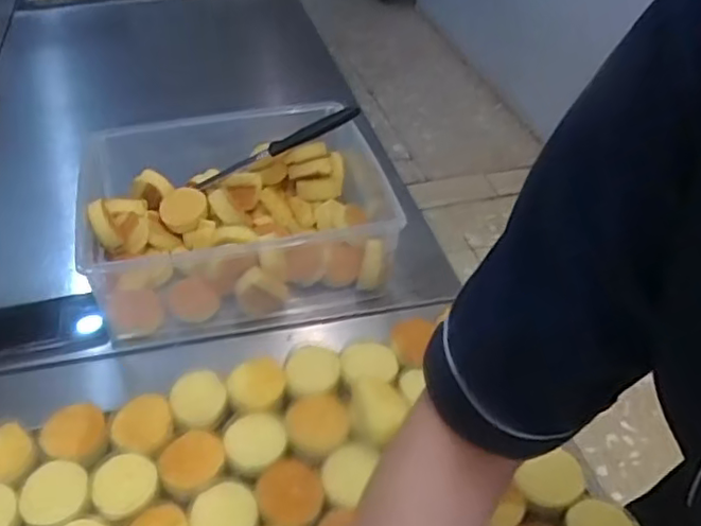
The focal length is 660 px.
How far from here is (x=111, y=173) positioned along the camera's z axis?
0.918 m

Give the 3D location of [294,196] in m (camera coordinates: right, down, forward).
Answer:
(-0.075, -0.088, 0.859)

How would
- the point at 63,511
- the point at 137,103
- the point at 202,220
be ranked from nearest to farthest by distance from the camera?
the point at 63,511
the point at 202,220
the point at 137,103

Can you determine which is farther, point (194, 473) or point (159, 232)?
point (159, 232)

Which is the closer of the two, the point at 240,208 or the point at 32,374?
the point at 32,374

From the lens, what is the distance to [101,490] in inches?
21.57

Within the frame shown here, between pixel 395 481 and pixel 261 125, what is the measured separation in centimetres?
63.3

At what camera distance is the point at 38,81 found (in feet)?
3.944

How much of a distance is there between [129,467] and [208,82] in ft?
3.265

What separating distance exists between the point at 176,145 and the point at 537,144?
70.33 inches

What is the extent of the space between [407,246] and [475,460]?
18.50 inches

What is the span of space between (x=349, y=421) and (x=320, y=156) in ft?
1.273

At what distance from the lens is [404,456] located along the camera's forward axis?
1.266 ft

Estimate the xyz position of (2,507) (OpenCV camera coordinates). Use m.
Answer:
(-0.289, 0.203, 0.529)

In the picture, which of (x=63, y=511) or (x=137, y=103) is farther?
(x=137, y=103)

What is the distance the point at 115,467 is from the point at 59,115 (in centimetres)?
78.2

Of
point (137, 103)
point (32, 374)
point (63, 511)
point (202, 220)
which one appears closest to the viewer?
point (63, 511)

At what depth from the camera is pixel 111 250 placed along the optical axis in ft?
2.482

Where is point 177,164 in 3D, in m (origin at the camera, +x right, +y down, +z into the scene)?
(-0.262, -0.149, 0.966)

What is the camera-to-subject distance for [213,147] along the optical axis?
3.088 ft

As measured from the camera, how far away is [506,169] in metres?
2.241

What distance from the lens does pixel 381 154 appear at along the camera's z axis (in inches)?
34.74

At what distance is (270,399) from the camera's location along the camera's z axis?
617mm
